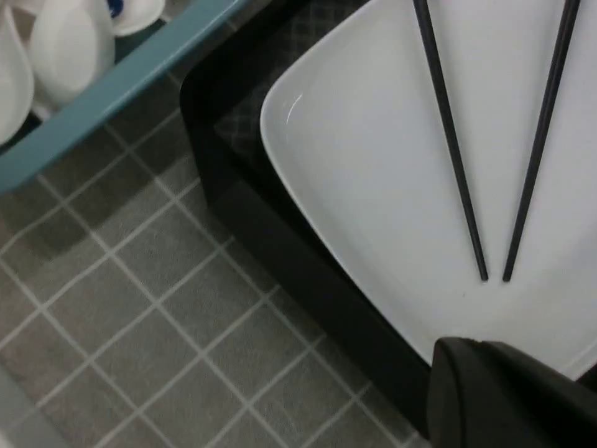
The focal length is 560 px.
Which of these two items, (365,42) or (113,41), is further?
(365,42)

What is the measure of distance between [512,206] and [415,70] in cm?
9.9

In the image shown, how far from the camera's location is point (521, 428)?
8.0 cm

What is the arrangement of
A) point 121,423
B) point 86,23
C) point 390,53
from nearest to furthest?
point 86,23, point 121,423, point 390,53

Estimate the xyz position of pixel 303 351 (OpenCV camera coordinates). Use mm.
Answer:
(3, 73, 322)

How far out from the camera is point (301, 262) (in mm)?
297

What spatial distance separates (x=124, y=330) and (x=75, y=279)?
39mm

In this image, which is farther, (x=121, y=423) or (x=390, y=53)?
(x=390, y=53)

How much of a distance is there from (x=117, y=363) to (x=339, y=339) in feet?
0.40

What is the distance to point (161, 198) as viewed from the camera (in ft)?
1.04

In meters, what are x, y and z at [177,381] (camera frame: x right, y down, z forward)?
(-0.067, 0.087, 0.308)

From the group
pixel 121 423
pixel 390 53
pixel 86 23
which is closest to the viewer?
pixel 86 23

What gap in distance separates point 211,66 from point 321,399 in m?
0.20

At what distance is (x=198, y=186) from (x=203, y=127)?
3.4cm

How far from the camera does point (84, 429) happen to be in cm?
29.7

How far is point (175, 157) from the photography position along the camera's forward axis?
0.32 metres

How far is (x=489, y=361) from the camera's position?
0.10m

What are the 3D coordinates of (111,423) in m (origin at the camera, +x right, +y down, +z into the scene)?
(-0.102, 0.108, 0.300)

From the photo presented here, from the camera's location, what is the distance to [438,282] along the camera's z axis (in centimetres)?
33.0

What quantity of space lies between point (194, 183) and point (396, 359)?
5.83 inches

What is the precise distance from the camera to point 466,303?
0.33 meters

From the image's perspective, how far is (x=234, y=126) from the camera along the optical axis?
0.32 meters
